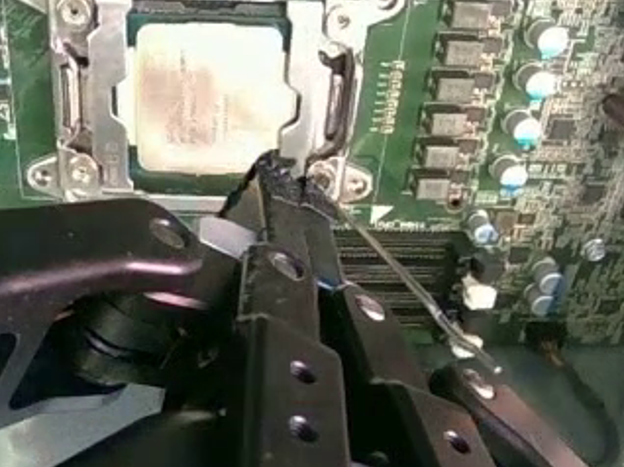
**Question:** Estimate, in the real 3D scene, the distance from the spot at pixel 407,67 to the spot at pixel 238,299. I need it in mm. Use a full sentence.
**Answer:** The Euclidean distance from the spot at pixel 407,67 to the spot at pixel 238,299 measures 131 mm.

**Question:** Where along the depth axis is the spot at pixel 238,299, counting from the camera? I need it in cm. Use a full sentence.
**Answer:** The spot at pixel 238,299 has a depth from the camera of 10.9 cm.

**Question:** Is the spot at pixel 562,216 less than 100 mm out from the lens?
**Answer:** Nope.

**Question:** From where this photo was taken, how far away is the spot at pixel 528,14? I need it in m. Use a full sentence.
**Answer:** From where the picture was taken, the spot at pixel 528,14 is about 0.219 m away.

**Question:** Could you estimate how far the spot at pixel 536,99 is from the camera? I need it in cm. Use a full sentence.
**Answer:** Looking through the camera, the spot at pixel 536,99 is about 23.2 cm away.

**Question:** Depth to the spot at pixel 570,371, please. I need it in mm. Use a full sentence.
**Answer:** The spot at pixel 570,371 lies at roughly 275 mm from the camera.

